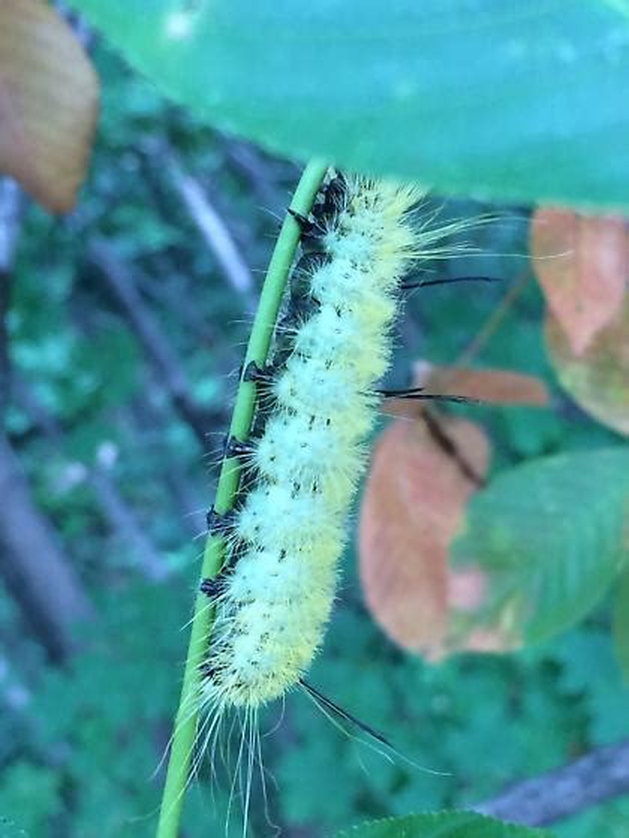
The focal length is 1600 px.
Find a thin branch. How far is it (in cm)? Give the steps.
Position in the image: (150, 337)
Edge pixels: (96, 240), (207, 446)
Size in the image = sqrt((207 - 96)**2 + (446 - 240)**2) = 234 px
Physical size ~ 5.3 cm
Depth = focal length * physical size / size in the image = 1600 * 5.3 / 234 = 36.2 cm
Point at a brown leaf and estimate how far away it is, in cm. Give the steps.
Position in the image: (414, 527)
Edge pixels: (399, 641), (426, 428)
Size in the image = sqrt((426 - 399)**2 + (641 - 428)**2) = 215 px
Physical size ~ 3.2 cm
Depth = focal length * physical size / size in the image = 1600 * 3.2 / 215 = 23.8 cm
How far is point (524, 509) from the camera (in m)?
0.232
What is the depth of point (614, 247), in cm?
20.6
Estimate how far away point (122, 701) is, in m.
0.357
